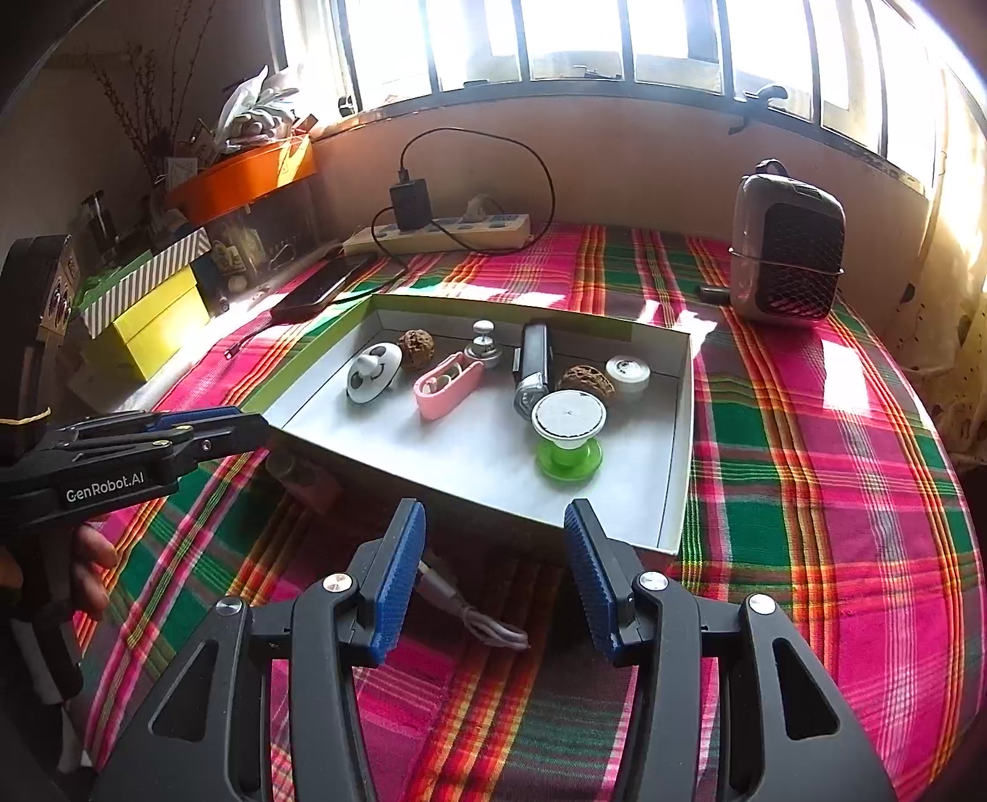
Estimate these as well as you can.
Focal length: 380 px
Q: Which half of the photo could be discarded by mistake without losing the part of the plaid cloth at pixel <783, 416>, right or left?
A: left
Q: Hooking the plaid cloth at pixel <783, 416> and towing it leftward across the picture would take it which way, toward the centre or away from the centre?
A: toward the centre
